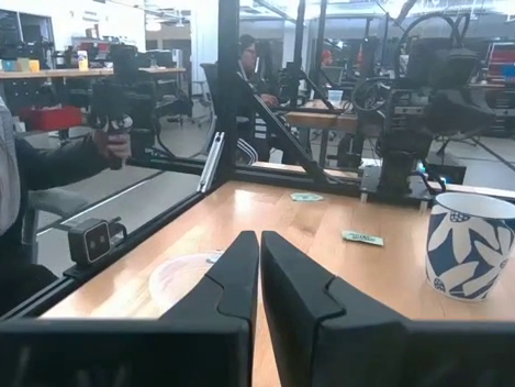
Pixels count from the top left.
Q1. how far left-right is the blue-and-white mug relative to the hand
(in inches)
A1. Right by 9.9in

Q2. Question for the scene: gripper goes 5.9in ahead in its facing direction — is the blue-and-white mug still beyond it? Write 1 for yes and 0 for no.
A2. 1

